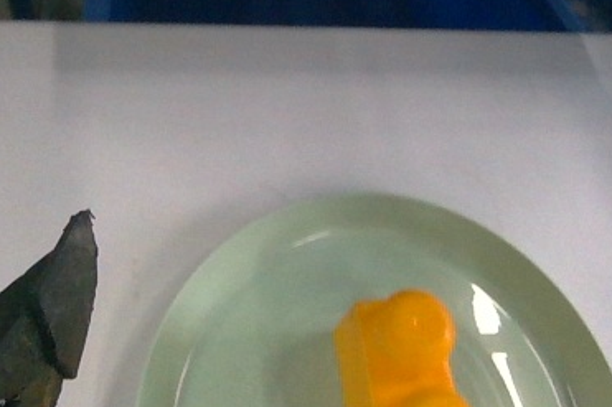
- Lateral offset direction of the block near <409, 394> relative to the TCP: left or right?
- Pretty sure it's right.
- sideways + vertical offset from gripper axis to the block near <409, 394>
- You'd move 2.5cm to the right and 10.7cm down.
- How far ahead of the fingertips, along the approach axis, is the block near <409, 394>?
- Looks like 5.9cm.
